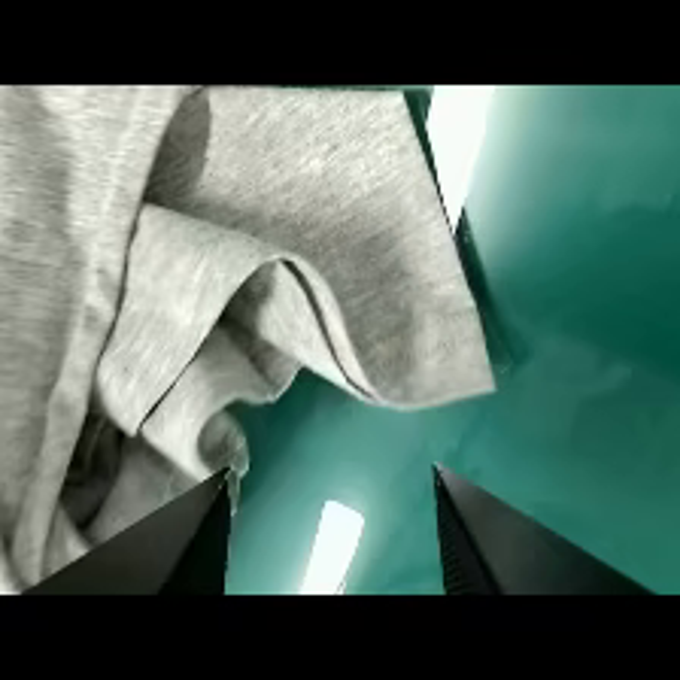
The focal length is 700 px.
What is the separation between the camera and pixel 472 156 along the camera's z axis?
165mm

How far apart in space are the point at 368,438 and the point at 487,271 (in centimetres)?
6.5

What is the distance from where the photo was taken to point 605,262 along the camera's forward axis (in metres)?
0.16

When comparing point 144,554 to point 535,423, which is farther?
point 535,423

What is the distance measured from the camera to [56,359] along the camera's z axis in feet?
0.70

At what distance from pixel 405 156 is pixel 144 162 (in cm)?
7.5

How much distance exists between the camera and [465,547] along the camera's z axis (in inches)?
5.36

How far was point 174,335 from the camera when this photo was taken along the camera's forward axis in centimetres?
19.4

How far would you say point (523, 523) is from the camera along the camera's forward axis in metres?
0.13

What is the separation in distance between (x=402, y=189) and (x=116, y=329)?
0.09 meters

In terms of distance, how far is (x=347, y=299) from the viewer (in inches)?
7.46

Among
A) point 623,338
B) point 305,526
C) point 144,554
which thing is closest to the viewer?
point 144,554

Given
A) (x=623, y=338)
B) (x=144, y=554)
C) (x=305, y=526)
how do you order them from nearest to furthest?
1. (x=144, y=554)
2. (x=623, y=338)
3. (x=305, y=526)

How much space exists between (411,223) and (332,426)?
7.1cm

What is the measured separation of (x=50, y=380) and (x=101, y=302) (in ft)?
0.10

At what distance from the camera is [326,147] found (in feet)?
0.59

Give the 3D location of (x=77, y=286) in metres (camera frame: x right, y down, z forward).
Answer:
(-0.066, -0.027, 0.209)

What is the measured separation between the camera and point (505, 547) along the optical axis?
0.392 ft

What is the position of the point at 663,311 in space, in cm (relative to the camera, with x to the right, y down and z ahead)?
(8.4, -1.5, 15.9)

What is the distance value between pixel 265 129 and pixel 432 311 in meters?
0.07

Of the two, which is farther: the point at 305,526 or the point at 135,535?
the point at 305,526

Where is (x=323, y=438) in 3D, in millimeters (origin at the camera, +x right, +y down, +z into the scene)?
(9, 20, 223)
